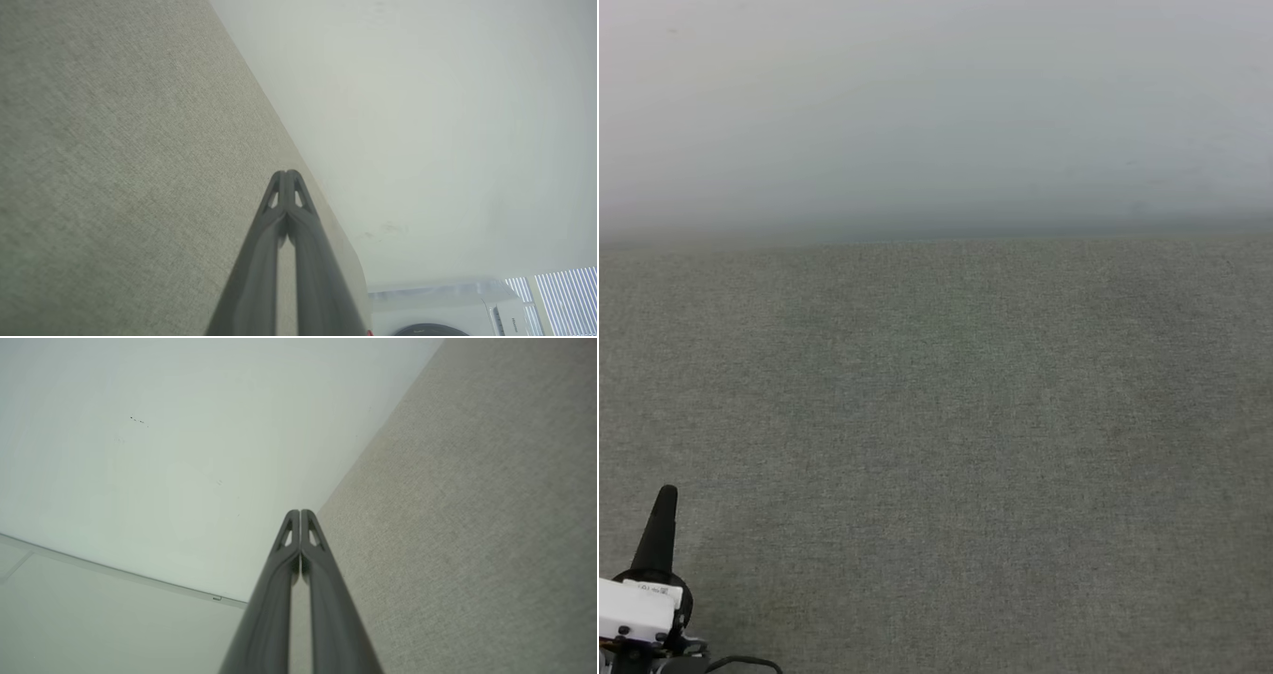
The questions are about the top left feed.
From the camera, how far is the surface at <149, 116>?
Around 6.8 in.
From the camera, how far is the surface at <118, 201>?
Around 5.4 in.
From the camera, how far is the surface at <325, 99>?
Around 23.7 in.
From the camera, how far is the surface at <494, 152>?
Around 25.3 in.
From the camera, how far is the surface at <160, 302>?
Around 5.7 in.
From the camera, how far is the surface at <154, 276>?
Around 5.7 in.
